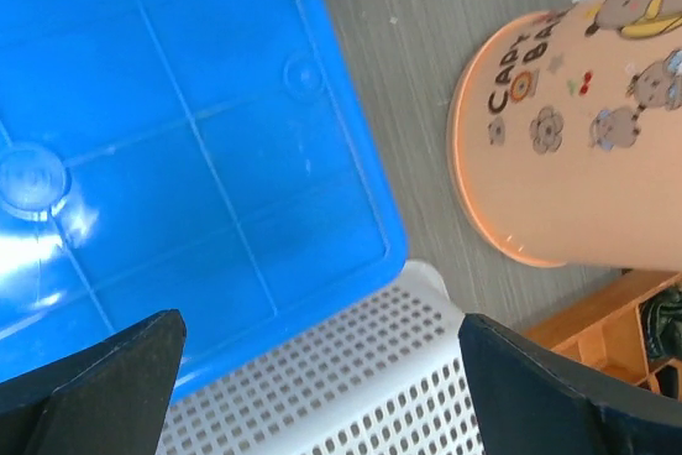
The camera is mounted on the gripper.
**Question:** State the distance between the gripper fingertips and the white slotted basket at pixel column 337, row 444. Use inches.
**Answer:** 6.3

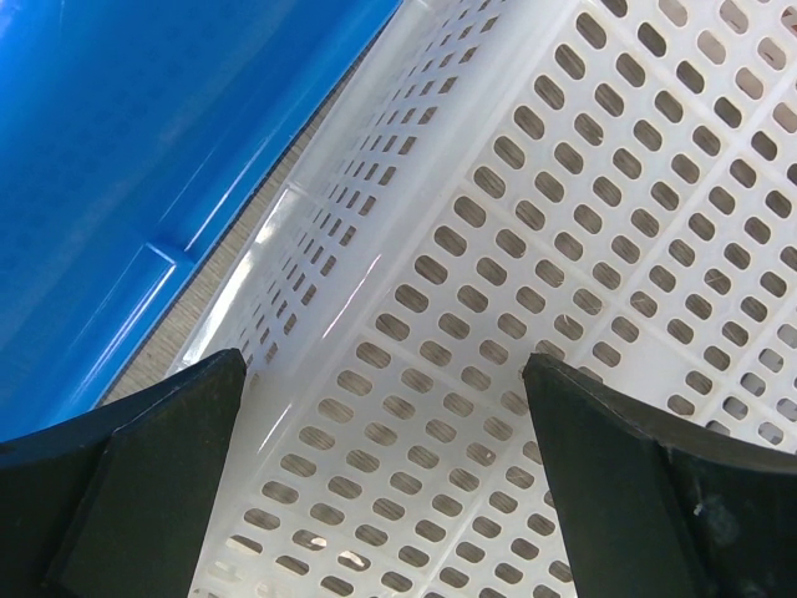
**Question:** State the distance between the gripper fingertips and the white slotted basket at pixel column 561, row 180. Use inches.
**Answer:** 2.8

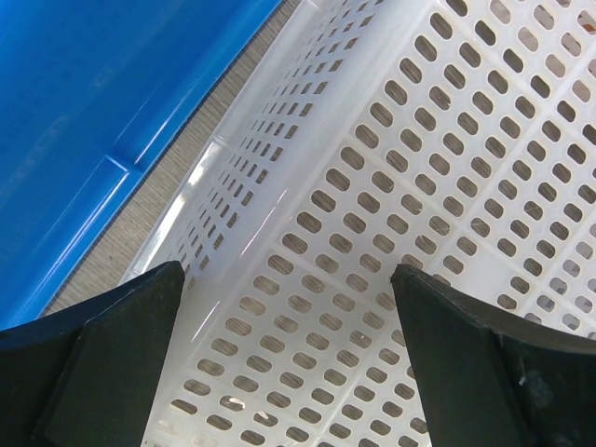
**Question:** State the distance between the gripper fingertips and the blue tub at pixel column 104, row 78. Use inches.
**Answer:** 5.9

